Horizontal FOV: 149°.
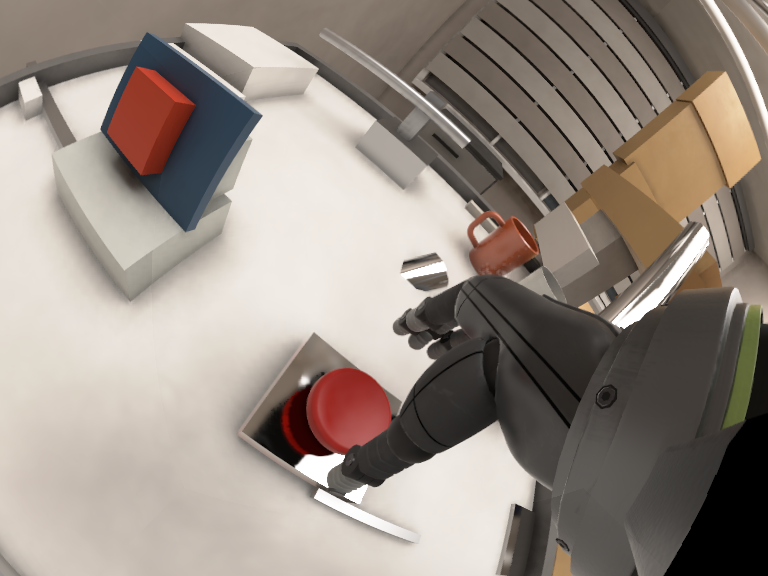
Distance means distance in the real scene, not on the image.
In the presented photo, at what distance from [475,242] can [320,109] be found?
14.42 inches

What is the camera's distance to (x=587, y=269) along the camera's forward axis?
44.5cm

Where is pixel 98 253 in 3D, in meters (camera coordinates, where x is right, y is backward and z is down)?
(-0.199, -0.137, -0.024)

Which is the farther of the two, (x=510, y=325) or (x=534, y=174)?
(x=534, y=174)

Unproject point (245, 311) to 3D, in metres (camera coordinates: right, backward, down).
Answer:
(-0.105, -0.208, 0.018)

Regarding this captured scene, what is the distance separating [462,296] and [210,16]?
110.1cm

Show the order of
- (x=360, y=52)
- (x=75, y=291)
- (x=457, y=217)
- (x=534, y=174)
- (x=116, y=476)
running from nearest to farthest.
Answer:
(x=116, y=476) < (x=75, y=291) < (x=360, y=52) < (x=457, y=217) < (x=534, y=174)

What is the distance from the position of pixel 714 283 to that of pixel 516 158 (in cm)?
258.0

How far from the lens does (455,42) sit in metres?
1.874

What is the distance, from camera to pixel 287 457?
0.152 metres

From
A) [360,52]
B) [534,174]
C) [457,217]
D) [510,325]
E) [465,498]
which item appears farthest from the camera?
[534,174]

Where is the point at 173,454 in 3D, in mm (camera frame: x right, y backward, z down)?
(-126, -126, 100)

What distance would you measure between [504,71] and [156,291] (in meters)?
2.860

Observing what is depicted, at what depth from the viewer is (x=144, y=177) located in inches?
5.98

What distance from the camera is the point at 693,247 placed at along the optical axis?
162 mm

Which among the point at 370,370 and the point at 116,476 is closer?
the point at 116,476

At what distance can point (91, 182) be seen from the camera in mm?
125

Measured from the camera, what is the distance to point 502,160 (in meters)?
2.308

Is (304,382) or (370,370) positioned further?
(370,370)

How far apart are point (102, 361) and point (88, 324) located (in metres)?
0.028

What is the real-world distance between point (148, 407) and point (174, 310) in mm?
71

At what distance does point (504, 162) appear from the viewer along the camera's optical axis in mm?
2312

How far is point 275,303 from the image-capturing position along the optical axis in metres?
0.228
